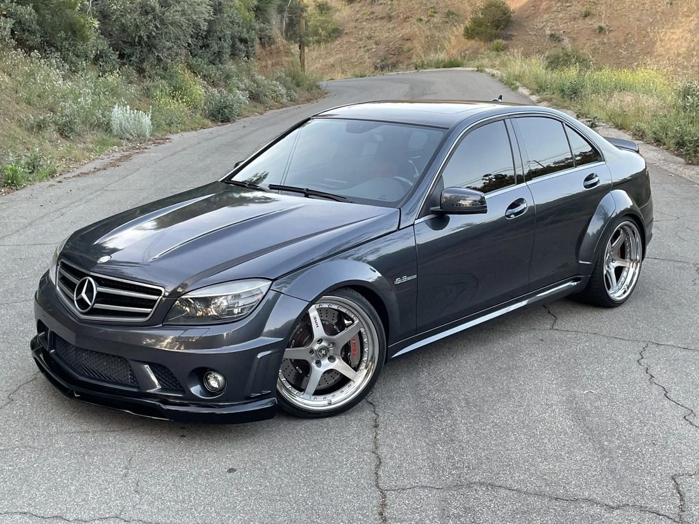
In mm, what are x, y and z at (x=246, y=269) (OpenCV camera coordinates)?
(-514, 38, 3777)

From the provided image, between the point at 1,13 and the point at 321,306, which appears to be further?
the point at 1,13

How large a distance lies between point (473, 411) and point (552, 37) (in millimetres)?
74669

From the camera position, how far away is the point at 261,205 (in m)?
4.66

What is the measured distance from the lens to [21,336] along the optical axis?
5203 mm

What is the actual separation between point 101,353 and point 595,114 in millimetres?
16585

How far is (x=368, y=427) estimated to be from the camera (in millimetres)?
4039

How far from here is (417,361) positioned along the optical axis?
495 centimetres

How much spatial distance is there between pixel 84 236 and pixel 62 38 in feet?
53.6

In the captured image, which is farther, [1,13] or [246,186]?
[1,13]

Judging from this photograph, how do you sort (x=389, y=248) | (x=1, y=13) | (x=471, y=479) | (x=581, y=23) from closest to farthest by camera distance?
(x=471, y=479) → (x=389, y=248) → (x=1, y=13) → (x=581, y=23)

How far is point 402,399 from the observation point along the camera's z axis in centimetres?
439

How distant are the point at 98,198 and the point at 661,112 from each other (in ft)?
39.6

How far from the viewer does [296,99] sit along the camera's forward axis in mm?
30891

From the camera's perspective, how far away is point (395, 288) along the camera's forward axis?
14.0 feet

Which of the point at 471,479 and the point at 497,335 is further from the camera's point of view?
the point at 497,335

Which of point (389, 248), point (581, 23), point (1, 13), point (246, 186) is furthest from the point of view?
point (581, 23)

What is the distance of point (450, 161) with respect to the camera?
15.6 ft

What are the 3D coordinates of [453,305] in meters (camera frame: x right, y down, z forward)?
(0.64, 0.27, 4.68)

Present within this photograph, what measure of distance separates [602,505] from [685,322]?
280 centimetres

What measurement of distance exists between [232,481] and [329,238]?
136 centimetres

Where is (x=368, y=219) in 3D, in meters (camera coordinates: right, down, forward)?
(0.11, -0.24, 4.32)

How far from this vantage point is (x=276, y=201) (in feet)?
15.5
